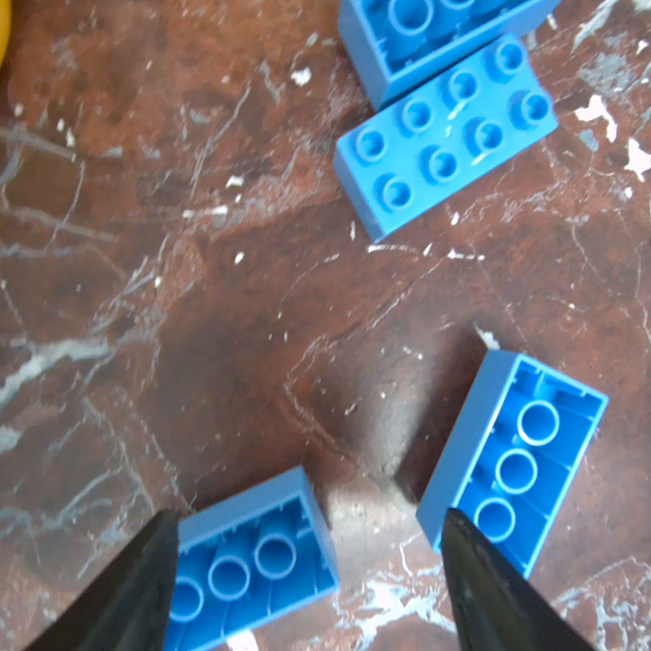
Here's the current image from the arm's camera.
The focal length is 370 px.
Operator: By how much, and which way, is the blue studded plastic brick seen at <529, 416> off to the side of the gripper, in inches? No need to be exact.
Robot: From here, 3 in to the right.
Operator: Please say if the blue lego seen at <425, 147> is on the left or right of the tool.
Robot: The answer is right.
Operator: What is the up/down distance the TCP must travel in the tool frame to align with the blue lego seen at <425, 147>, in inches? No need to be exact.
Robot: 3 in up in the wrist view.
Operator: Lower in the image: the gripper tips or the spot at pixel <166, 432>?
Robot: The gripper tips are lower in the image.
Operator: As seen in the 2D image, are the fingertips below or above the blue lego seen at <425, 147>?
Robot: In the 2D image, the fingertips are below the blue lego seen at <425, 147>.
